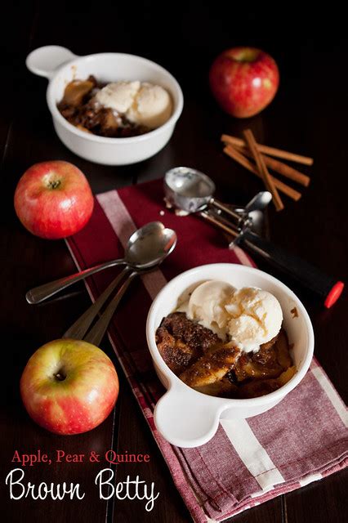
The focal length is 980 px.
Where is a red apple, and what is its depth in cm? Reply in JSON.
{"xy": [69, 386], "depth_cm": 73.0}
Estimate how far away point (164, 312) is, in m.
0.793
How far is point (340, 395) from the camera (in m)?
0.793
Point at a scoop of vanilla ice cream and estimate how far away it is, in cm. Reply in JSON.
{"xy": [137, 102], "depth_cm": 95.6}
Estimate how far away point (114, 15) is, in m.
1.143
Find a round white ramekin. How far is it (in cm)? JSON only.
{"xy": [203, 409], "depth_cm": 71.6}
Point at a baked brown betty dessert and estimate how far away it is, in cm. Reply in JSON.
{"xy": [223, 356], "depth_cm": 76.0}
